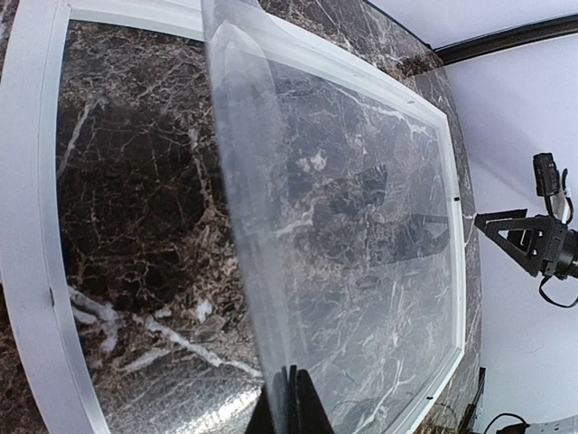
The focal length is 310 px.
| straight-line distance the surface at <256, 42> to the surface at <428, 250> (mm) | 259 |
| straight-line distance the surface at <66, 200> to the surface at <477, 21> (mm) | 595 |
| straight-line distance the surface at <528, 139> to the surface at <29, 261> (mm) | 684 |
